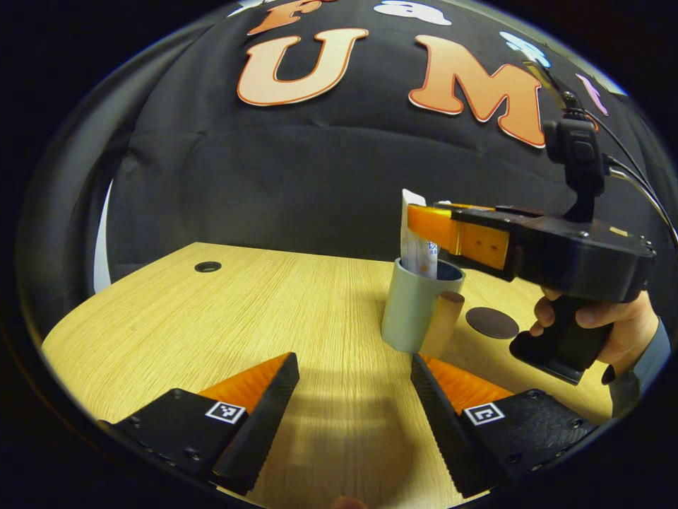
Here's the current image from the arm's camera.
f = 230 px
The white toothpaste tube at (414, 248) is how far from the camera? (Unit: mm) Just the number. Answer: 209
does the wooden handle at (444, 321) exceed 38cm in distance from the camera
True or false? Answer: False.
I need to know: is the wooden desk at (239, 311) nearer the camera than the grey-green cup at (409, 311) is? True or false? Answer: False.
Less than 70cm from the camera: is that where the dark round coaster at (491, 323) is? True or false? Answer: True.
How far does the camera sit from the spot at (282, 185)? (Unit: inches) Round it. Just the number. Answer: 19
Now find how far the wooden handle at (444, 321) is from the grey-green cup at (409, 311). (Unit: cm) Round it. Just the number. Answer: 4
